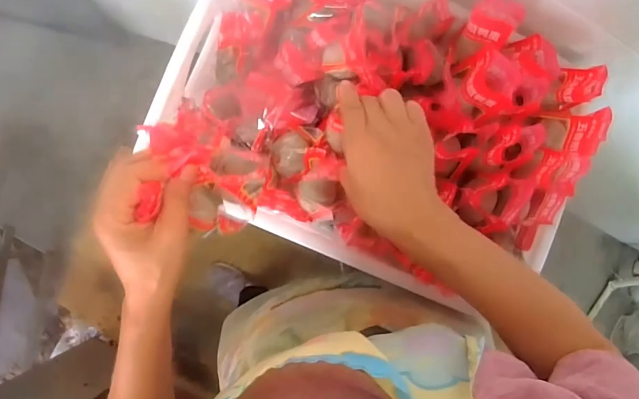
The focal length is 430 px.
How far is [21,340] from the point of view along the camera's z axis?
1.250m

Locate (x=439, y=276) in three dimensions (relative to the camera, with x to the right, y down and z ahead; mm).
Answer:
(94, 59, 325)

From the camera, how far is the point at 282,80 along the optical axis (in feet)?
1.618

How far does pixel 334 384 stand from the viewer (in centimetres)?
25.9

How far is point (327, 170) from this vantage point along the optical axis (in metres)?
0.424

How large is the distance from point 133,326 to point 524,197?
380 millimetres

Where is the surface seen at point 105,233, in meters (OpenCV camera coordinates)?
(-0.148, 0.024, 0.275)

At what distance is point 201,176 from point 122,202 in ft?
0.205

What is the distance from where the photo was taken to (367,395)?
0.810 ft

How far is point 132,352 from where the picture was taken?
0.296 metres

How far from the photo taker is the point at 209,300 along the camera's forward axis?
1167mm

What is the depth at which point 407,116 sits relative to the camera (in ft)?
1.154

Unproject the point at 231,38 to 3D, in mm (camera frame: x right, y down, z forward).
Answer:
(-109, -208, 523)

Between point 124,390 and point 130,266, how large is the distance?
4.23 inches

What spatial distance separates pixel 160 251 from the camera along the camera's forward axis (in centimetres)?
29.0
